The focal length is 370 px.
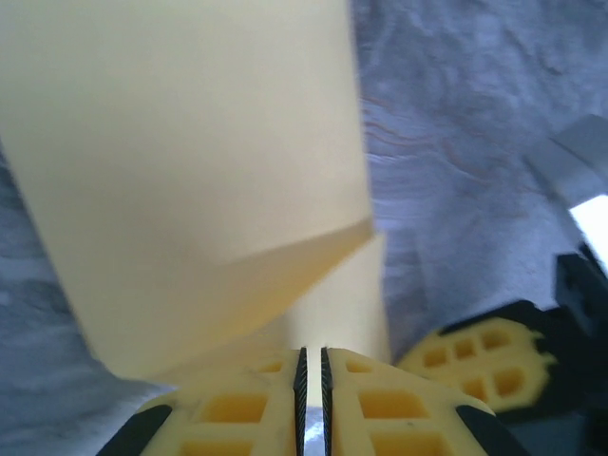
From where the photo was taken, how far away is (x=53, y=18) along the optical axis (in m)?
0.07

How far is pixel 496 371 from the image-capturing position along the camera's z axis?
0.13 m

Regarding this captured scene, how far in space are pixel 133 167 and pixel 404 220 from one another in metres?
0.10

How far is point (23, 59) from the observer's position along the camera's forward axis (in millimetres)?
70

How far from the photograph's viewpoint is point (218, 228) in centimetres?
10.0

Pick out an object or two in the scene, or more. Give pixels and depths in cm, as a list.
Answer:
- paper [191,171]: 9.3 cm

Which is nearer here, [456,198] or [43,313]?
[43,313]

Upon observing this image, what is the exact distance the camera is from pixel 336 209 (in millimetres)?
126

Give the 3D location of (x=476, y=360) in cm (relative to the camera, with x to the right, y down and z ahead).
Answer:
(6.1, 4.8, 13.4)

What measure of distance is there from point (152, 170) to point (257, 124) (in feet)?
0.10

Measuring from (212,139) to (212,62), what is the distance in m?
0.02

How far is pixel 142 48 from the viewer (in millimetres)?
83

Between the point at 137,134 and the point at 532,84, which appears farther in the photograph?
the point at 532,84

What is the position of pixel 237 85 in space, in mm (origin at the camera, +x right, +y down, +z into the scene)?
(-19, -38, 98)

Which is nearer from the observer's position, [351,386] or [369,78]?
[351,386]

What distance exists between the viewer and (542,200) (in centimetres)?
23.8

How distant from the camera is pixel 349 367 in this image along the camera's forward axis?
0.08 m
